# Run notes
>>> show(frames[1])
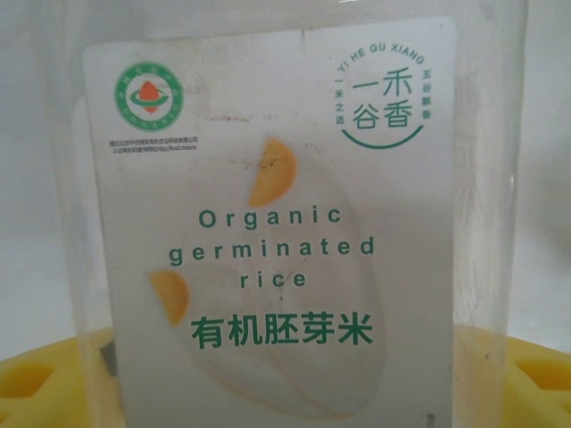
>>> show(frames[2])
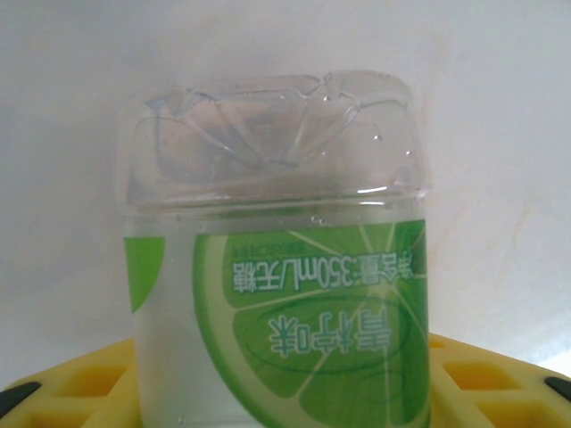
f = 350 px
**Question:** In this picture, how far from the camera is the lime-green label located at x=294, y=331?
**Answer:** 0.056 m

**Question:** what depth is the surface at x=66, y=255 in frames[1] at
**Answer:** 0.141 m

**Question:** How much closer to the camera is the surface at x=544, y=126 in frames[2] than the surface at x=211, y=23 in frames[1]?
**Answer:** 0.026 m

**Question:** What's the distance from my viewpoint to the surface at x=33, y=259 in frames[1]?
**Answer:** 0.143 m

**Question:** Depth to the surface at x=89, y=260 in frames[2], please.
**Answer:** 0.111 m

